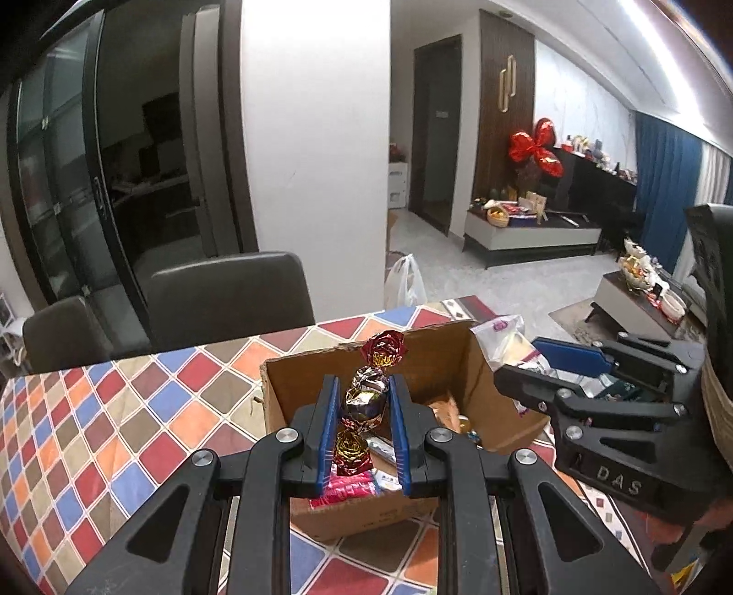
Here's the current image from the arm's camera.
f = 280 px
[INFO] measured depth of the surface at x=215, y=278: 51.2 centimeters
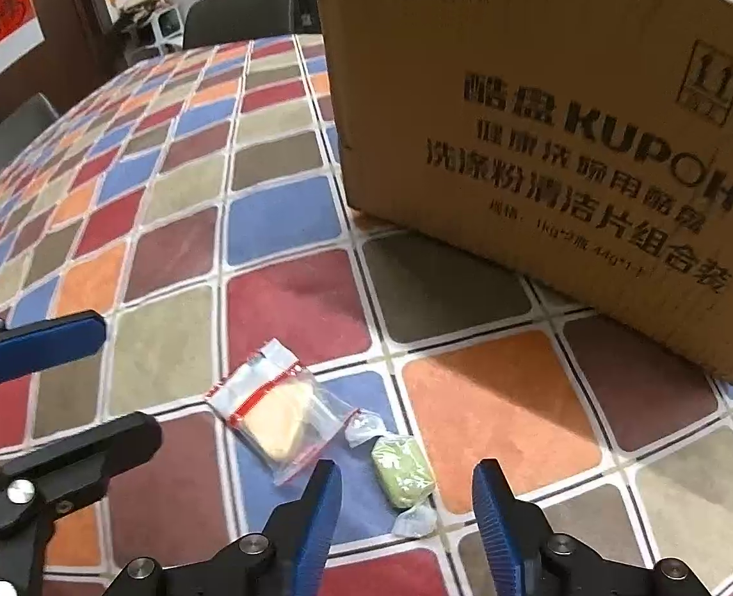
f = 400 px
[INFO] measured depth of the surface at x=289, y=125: 31.7 centimeters
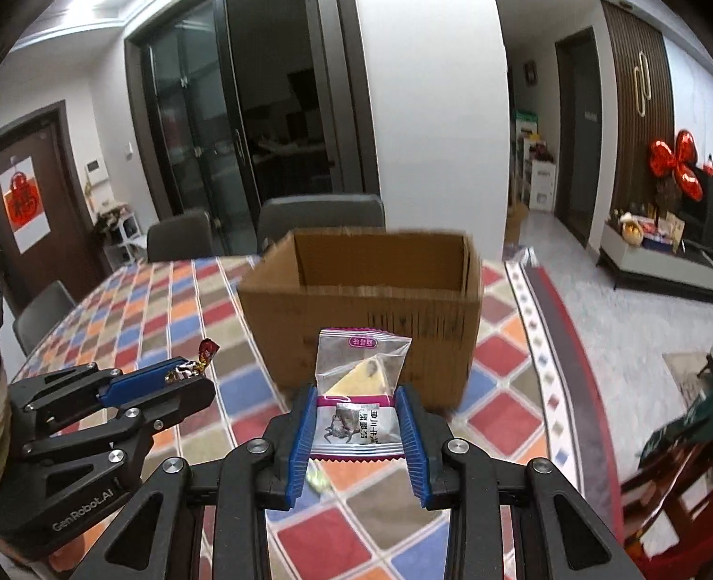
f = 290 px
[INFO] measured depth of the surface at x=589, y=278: 165.0 centimeters
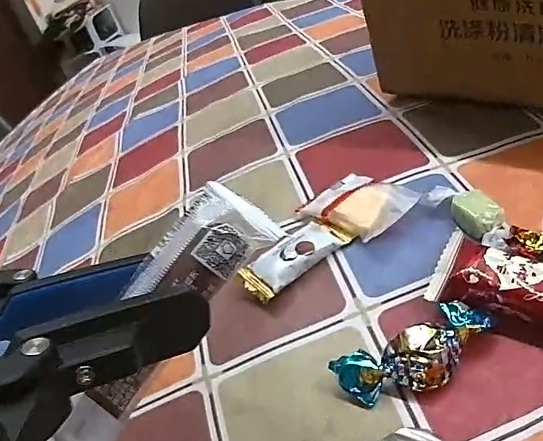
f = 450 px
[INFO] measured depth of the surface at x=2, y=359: 8.7 centimeters
